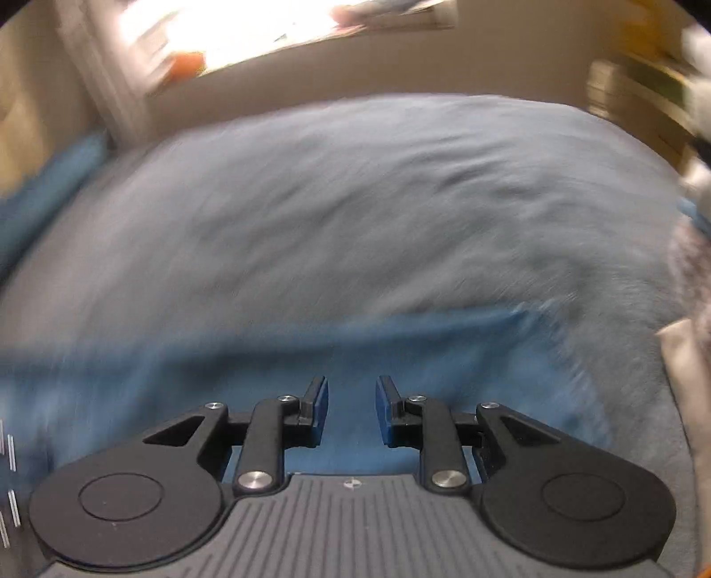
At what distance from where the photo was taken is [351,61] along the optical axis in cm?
103.8

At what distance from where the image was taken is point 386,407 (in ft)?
0.327

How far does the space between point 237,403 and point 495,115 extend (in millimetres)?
526

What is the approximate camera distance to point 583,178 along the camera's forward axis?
0.296 meters

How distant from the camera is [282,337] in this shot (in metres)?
0.223

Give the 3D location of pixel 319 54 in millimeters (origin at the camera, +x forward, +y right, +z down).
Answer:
(1040, -138, -993)

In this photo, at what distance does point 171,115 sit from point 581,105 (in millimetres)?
1853

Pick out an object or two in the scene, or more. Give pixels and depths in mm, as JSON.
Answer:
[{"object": "blue denim", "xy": [267, 356], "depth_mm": 213}]

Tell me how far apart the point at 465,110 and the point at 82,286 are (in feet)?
2.077

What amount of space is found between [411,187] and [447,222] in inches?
2.76

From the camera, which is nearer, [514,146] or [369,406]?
[369,406]

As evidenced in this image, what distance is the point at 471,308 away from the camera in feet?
0.700

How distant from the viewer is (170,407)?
19.8cm

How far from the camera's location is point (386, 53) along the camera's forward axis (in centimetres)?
98.9

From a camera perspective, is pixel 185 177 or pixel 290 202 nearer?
pixel 290 202

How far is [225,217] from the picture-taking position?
1.154 ft

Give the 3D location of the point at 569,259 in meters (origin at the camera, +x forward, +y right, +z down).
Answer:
(0.226, 0.174, -0.037)

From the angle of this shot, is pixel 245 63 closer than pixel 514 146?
No
